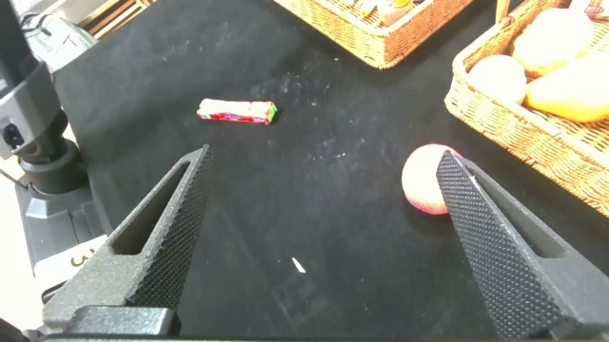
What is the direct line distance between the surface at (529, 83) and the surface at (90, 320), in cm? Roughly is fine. About 45 centimetres, straight-line.
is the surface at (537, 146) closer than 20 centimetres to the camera No.
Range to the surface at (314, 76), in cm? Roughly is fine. Somewhere near 49 centimetres.
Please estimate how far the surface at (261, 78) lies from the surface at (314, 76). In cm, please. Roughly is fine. 9 centimetres
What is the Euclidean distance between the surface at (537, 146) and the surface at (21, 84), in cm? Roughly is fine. That's roughly 59 centimetres.
